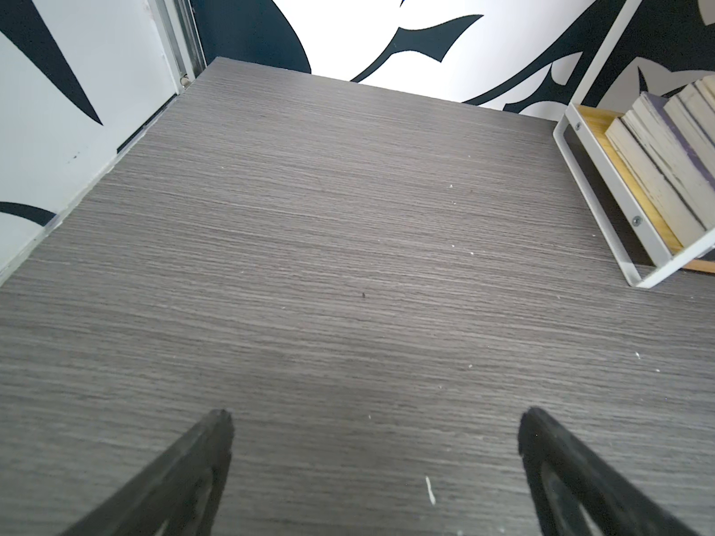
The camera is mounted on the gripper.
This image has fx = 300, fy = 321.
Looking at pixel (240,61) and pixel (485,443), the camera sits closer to pixel (485,443).
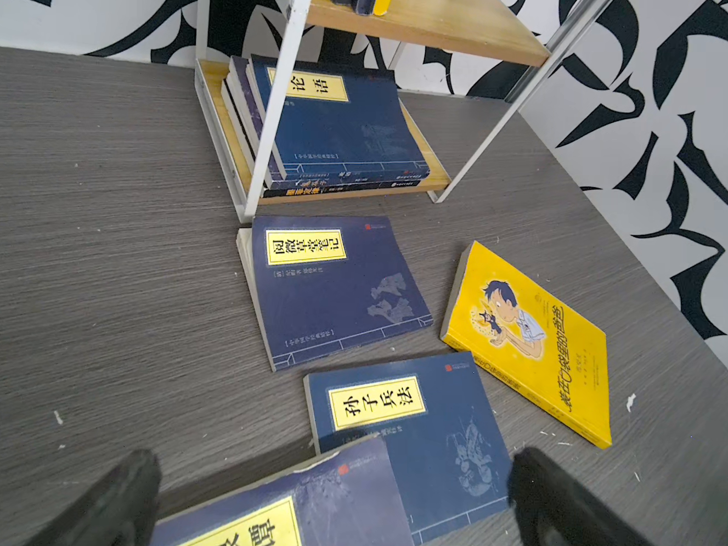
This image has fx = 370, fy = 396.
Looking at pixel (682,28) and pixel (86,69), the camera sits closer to pixel (86,69).
